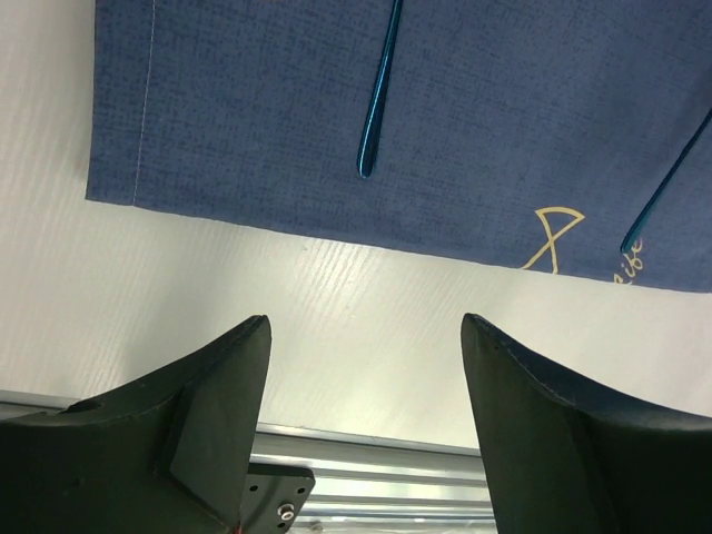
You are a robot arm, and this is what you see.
**Along the approach direction, how far is the thin dark blue utensil located at 372,128 past the fingertips?**
Estimated 13.2 cm.

**How far in the gripper's pointing direction does the cloth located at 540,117 lie beyond the fingertips?**
About 16.7 cm along the axis.

**distance left right from fingers to the cloth?**
Maybe 11.0 cm to the right.

**In the left-right direction, how far is the thin dark blue utensil located at 372,128 from the fingers?**
Looks like 0.3 cm to the right.

